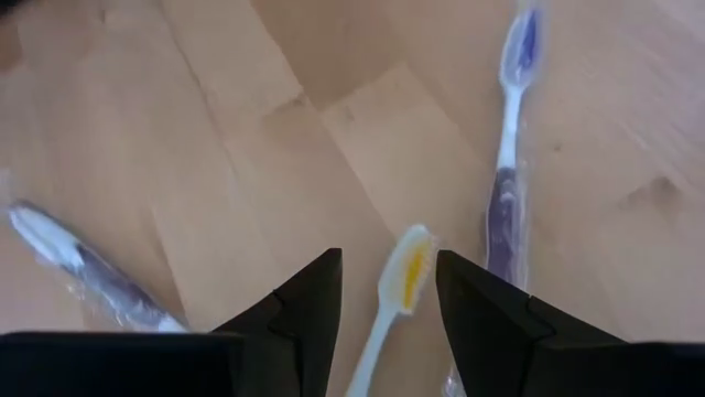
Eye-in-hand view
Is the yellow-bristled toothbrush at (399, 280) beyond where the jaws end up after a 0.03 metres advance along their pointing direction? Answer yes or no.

no

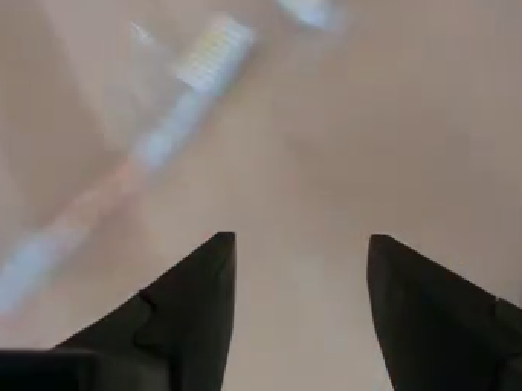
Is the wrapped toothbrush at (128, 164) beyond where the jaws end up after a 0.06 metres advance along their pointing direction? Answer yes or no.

yes

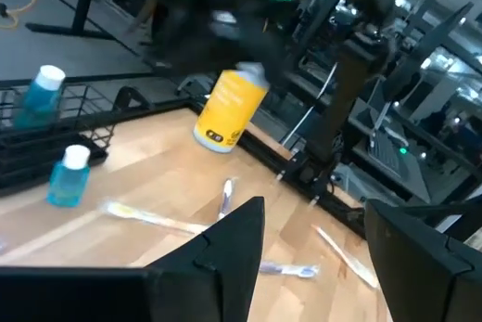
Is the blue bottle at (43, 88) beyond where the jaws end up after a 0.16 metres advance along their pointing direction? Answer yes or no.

yes

